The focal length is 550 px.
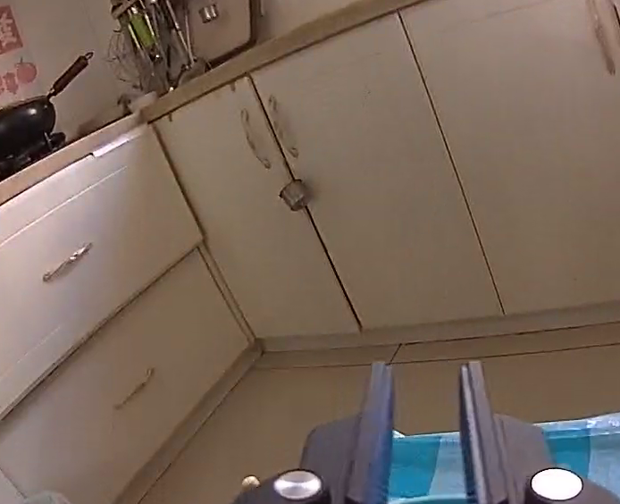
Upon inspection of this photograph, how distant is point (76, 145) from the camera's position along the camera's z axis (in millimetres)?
1160

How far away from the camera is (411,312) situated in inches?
49.00

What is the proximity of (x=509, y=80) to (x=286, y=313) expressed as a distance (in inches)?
33.04

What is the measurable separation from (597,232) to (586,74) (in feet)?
0.993

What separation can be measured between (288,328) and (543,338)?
0.676 m

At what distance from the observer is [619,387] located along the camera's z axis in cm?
86.4

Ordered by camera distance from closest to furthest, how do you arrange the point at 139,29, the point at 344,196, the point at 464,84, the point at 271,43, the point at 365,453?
the point at 365,453, the point at 464,84, the point at 271,43, the point at 344,196, the point at 139,29

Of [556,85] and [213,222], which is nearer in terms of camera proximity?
[556,85]

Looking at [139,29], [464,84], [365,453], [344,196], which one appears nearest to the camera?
[365,453]

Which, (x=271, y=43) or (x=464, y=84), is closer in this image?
(x=464, y=84)

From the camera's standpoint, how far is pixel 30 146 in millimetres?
1327

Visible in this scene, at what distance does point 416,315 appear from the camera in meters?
1.241

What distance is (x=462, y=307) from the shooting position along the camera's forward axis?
1.169 metres

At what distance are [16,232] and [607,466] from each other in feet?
3.539

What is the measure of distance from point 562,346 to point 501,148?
44.1 cm

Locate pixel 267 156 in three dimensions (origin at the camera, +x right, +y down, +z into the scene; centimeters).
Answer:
(-9.8, -20.9, 121.3)

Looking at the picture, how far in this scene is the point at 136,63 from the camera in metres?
1.769

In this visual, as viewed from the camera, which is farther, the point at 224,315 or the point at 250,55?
the point at 224,315

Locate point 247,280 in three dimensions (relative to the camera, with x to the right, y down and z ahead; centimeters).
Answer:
(-16.7, 7.3, 144.7)

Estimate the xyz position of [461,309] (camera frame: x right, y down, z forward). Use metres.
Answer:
(0.329, 0.128, 1.169)

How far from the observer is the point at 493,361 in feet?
3.669

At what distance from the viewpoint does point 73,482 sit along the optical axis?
1.047 metres

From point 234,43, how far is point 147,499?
1.278m
